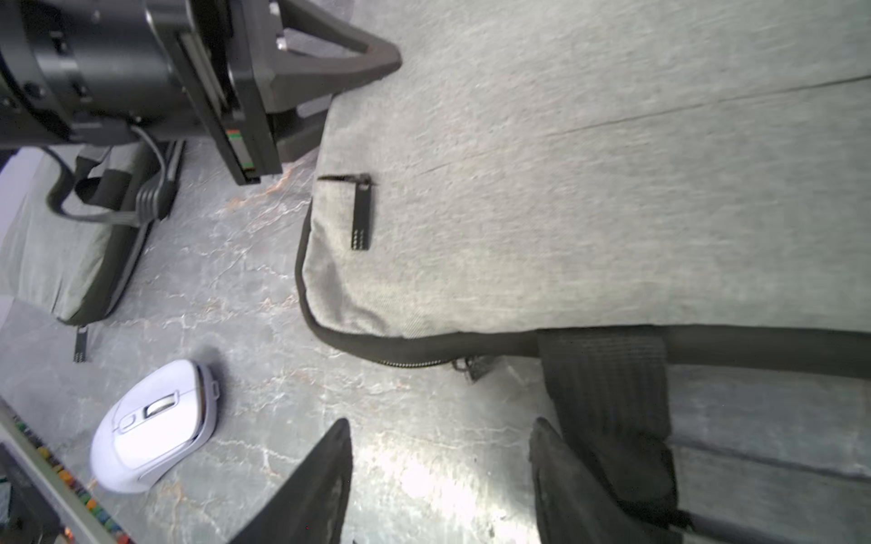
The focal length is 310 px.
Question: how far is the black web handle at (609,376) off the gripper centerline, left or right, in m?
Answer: 0.058 meters right.

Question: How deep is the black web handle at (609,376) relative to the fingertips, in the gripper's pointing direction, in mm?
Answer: Something like 15 millimeters.

